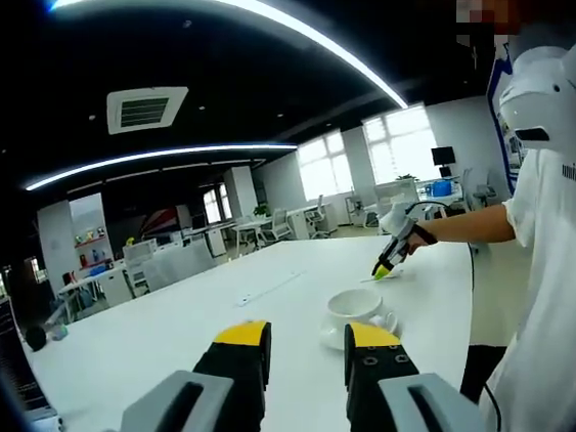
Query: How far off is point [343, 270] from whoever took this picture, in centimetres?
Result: 69.1
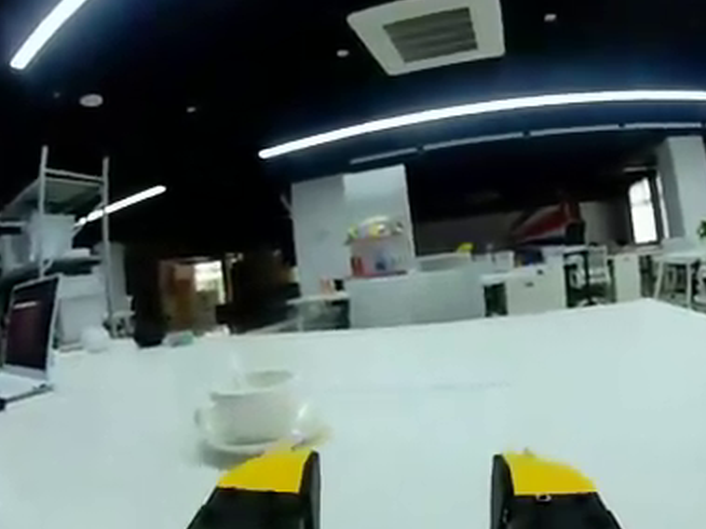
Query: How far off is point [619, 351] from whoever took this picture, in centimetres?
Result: 50.9
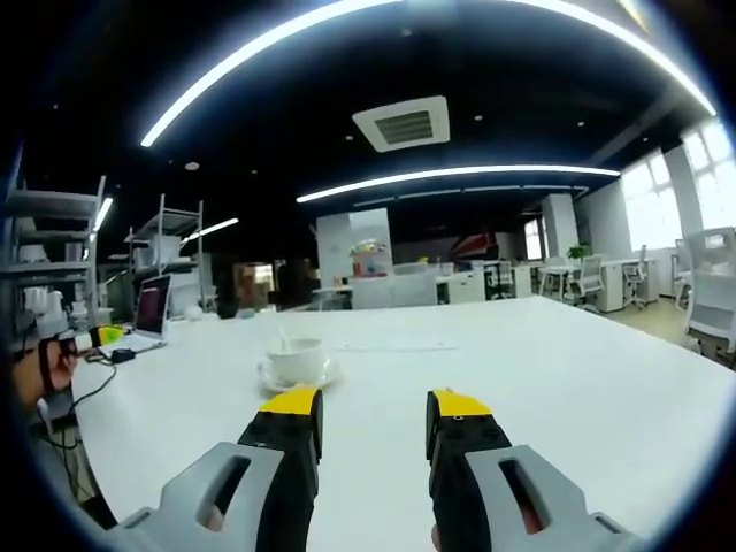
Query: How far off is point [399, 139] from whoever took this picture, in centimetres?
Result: 252.1
